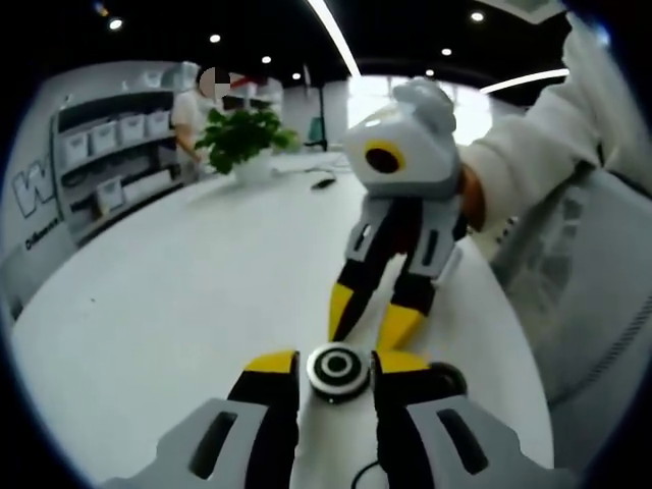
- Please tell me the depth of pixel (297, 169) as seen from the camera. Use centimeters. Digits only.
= 91.6
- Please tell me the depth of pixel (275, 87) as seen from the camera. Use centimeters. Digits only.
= 351.3
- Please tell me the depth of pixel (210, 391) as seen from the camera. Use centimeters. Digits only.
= 12.0
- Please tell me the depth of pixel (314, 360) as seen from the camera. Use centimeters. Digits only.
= 13.4
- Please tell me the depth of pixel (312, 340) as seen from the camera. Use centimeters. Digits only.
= 16.8
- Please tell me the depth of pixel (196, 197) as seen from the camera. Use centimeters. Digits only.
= 67.9
